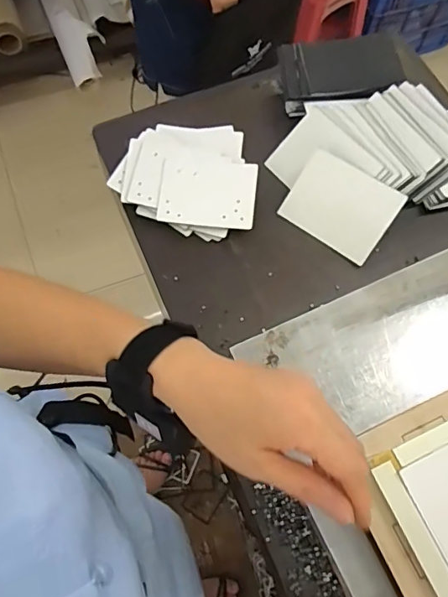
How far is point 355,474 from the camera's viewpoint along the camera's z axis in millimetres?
280

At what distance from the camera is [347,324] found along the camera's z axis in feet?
1.53

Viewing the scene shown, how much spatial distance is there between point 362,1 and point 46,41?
1033 millimetres

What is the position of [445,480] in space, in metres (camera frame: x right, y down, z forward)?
(0.173, 0.142, 0.388)

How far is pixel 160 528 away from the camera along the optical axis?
0.46 meters

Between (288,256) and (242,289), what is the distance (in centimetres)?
6.4

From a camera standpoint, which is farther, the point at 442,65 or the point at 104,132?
the point at 442,65

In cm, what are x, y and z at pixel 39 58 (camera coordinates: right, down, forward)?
(-61.1, -79.8, 163.5)

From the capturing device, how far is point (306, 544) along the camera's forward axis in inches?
16.51

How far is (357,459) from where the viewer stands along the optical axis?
0.28 m

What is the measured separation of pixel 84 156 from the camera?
1660mm

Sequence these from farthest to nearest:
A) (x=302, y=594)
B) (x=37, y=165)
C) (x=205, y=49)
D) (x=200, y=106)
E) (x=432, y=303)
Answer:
(x=37, y=165), (x=205, y=49), (x=200, y=106), (x=432, y=303), (x=302, y=594)

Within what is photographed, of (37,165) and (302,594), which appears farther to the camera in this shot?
(37,165)

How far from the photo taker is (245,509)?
1.25 metres

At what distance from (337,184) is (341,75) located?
0.654 feet

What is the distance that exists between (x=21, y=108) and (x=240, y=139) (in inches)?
57.27

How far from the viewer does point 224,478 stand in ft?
4.19

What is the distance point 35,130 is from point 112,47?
1.264ft

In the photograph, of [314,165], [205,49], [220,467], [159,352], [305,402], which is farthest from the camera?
[220,467]

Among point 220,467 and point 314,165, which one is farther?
point 220,467

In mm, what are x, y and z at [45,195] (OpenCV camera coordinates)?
(-616, -355, 1702)

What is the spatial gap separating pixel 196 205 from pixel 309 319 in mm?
170

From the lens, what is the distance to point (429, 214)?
1.808ft
